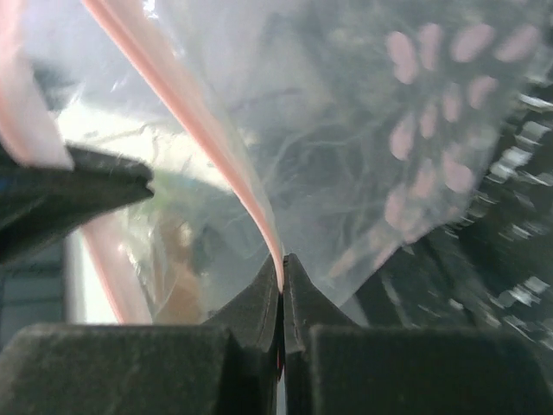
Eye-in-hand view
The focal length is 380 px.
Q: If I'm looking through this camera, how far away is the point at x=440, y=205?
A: Approx. 37.1 cm
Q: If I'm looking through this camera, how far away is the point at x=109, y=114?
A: Approx. 37.2 cm
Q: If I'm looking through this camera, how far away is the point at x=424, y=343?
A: Approx. 3.2 cm
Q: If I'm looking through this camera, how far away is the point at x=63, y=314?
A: Approx. 200.6 cm
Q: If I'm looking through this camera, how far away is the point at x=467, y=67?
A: Approx. 35.1 cm
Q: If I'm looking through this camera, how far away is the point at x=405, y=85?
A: Approx. 38.4 cm
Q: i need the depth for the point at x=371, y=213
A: Approx. 41.4 cm
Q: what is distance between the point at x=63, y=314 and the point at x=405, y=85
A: Approx. 217.3 cm
